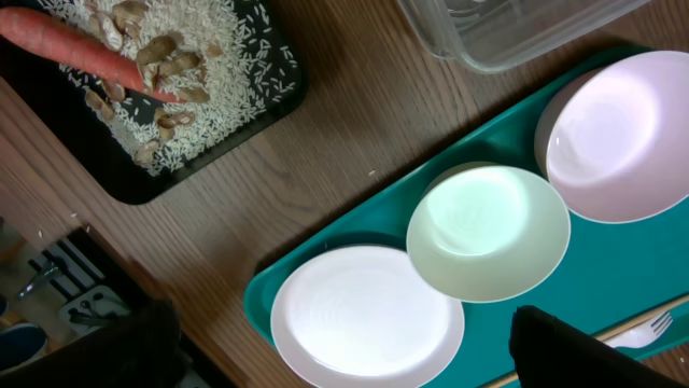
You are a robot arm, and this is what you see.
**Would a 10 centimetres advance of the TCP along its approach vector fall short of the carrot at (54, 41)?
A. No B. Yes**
B

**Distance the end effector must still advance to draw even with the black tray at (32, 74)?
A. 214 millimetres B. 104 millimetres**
A

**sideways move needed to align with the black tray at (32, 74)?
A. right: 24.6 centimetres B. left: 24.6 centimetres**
B

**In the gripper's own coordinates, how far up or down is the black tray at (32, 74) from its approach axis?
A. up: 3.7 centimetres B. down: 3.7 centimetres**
A

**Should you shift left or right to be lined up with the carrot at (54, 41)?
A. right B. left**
B

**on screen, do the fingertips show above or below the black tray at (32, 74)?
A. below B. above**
A

